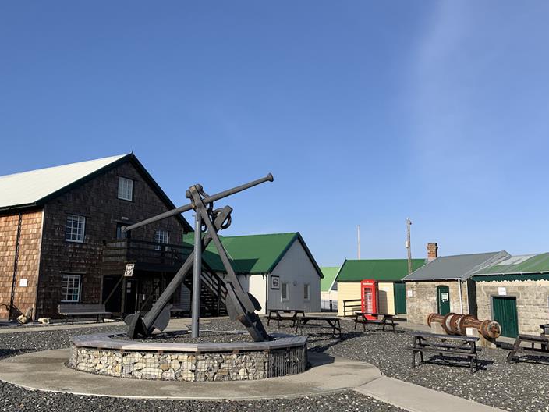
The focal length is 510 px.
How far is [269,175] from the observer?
37.4 ft

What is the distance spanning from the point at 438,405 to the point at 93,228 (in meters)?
20.5

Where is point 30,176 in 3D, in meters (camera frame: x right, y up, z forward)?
(-14.19, 1.70, 29.03)

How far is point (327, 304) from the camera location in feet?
177

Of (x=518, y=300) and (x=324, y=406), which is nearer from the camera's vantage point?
(x=324, y=406)

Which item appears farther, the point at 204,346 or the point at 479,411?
the point at 204,346

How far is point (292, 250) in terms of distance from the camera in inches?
1388

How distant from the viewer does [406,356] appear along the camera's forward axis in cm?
1332

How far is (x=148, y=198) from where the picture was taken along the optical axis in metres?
28.3

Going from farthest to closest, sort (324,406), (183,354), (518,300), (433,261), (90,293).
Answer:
(433,261)
(90,293)
(518,300)
(183,354)
(324,406)

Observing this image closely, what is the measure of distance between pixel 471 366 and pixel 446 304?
1424 cm

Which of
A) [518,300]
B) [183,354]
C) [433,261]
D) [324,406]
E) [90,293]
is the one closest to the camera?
[324,406]

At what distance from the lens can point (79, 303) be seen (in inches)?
922

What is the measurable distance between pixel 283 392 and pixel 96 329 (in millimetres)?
12361

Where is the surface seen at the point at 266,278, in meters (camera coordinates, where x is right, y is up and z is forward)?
(-0.53, -4.52, 32.01)

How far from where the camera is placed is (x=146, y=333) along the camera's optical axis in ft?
36.1

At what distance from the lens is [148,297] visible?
2573cm

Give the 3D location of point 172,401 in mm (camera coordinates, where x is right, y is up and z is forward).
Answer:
(-1451, -2783, 7214)

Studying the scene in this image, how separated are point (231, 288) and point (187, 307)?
62.1ft

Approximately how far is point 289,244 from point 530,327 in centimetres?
1770

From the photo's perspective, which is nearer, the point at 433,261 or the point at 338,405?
the point at 338,405

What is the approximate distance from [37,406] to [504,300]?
18.7 meters

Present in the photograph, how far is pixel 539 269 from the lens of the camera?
18994 mm
